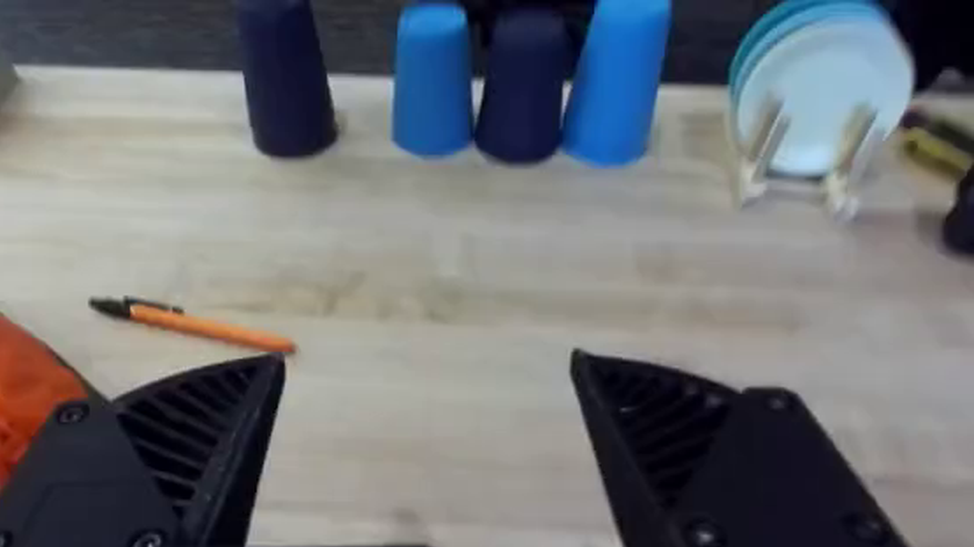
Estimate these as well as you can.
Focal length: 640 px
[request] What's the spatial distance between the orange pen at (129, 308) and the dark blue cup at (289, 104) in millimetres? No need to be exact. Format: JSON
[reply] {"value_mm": 207}
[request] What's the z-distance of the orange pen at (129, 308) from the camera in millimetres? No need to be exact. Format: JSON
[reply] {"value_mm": 429}
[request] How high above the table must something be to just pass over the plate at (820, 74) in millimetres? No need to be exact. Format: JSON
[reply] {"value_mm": 116}
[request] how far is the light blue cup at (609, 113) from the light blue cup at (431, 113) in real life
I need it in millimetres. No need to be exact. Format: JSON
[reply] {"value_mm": 142}
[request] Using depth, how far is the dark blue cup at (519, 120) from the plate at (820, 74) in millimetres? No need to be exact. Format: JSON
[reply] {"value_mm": 220}
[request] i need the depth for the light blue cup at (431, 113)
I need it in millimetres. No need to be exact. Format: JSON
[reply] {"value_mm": 527}
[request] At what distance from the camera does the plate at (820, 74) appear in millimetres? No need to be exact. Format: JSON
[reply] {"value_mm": 473}
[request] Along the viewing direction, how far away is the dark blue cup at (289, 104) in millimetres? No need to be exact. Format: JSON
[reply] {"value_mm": 518}
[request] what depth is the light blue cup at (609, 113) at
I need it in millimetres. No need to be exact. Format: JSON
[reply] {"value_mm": 513}
